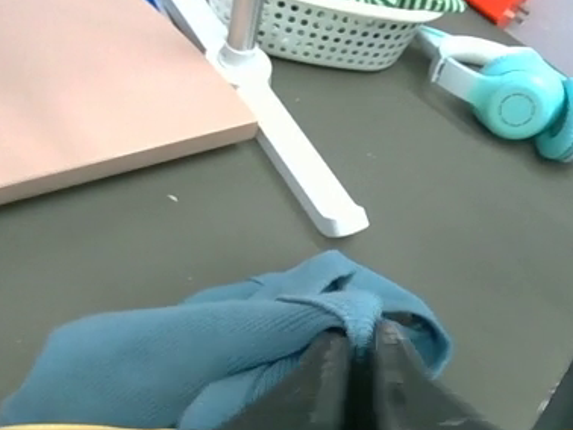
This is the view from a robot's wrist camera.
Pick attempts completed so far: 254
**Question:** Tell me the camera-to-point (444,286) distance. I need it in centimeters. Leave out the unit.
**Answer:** 45.1

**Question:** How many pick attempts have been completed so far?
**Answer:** 254 pick attempts

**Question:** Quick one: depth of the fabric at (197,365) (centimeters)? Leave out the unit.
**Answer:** 15.9

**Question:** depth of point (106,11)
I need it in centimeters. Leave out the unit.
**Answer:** 52.7

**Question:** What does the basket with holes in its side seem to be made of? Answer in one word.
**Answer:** Plastic

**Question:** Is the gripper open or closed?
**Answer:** The gripper looks closed, pinching what it holds.

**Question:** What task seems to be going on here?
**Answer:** A blue cloth seems to be getting picked up or moved on a table.

